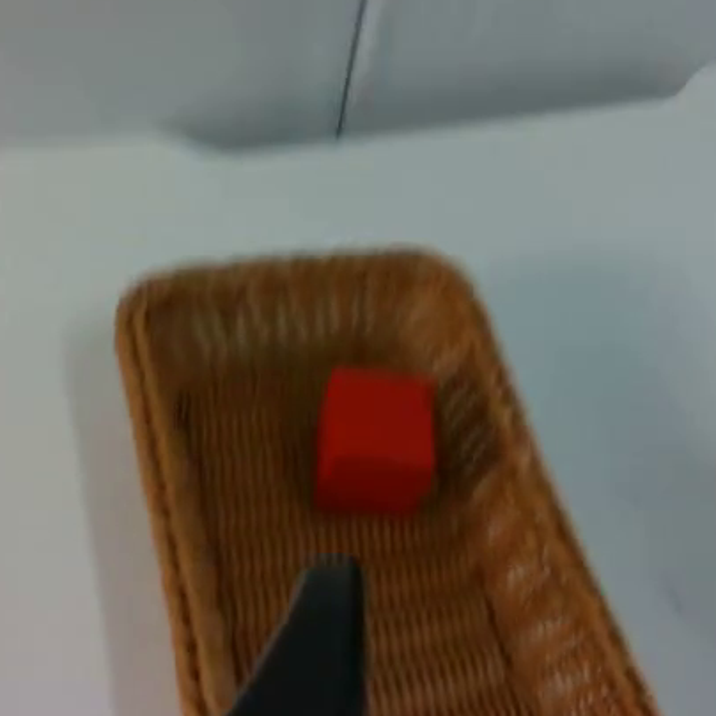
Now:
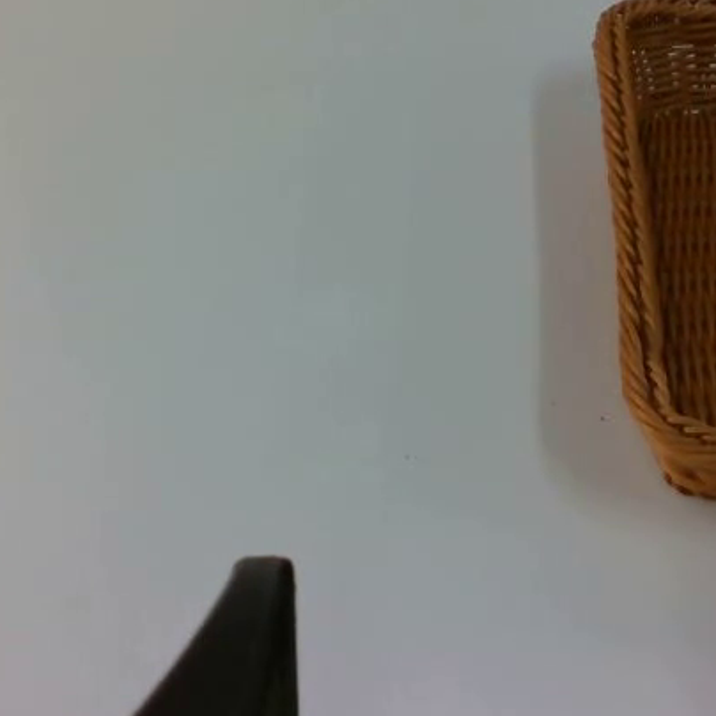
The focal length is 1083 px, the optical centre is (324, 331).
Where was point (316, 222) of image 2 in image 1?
out of view
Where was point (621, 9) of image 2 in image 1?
[137, 297]
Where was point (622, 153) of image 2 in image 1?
[159, 497]
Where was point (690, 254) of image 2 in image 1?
[246, 561]
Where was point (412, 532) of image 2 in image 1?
out of view
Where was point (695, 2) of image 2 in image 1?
[211, 274]
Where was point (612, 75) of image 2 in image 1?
[137, 390]
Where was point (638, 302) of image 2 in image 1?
[197, 701]
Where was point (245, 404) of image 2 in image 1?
out of view
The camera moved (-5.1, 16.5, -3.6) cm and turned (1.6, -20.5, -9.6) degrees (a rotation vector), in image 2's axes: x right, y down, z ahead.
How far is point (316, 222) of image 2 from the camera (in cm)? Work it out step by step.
In image 1: out of view, so can't triangulate
Depth ≈ 56.2 cm
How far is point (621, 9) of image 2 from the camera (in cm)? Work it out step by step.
In image 1: (137, 297)
Lens distortion: small
With the camera's turn undone = (137, 297) rotated by (-1.6, 20.5, 9.6) degrees = (533, 329)
Parallax in y = 329 - 9 = 320 px
Pixels from centre = 329 - 331 = -2 px
Depth = (focal length × move down - pixels from centre × move ahead) / parallax = (1083 × 16.5 - (-2) × (-3.6)) / 320 = (17869.5 - 7.2) / 320 = 17862.3 / 320 = 55.8 cm
